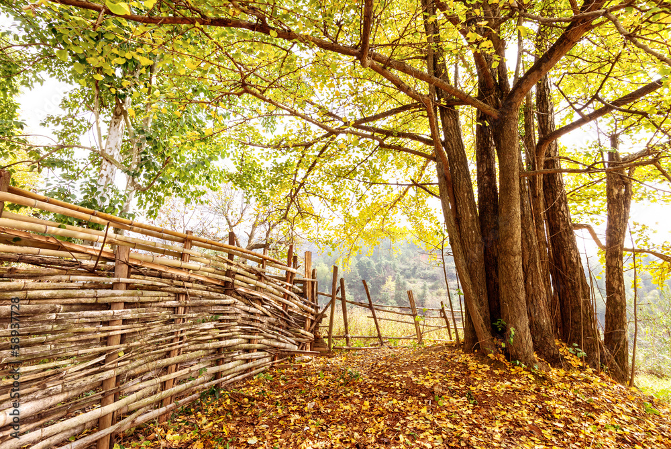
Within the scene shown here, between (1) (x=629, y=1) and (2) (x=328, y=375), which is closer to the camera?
(1) (x=629, y=1)

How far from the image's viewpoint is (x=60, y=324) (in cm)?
215

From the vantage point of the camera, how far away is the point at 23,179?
9641 millimetres

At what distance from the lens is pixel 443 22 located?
3748 millimetres

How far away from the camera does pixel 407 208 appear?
7016mm

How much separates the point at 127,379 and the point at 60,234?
1379 millimetres

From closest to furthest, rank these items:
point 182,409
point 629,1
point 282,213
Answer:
point 629,1
point 182,409
point 282,213

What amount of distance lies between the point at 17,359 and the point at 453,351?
14.3 ft

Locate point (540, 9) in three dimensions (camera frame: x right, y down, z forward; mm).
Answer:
(2901, -3034, 4121)

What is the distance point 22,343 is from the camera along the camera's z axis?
6.34 ft

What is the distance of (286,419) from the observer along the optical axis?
2.89m

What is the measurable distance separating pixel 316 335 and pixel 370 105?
4314mm

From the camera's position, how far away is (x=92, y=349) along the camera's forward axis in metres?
2.26

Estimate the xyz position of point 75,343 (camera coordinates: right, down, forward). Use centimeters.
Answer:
(-198, 90, 222)

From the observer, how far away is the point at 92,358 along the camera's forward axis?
2.29 metres

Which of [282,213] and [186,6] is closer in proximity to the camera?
[186,6]

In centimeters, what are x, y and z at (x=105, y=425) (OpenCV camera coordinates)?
(-181, 158, 229)

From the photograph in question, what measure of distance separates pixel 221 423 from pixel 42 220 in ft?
7.61

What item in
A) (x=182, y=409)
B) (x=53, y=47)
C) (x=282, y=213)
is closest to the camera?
(x=182, y=409)

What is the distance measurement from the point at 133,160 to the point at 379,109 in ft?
16.5

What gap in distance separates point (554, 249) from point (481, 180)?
4.79 ft

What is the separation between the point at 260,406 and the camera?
316 centimetres

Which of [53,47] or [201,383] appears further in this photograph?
[53,47]
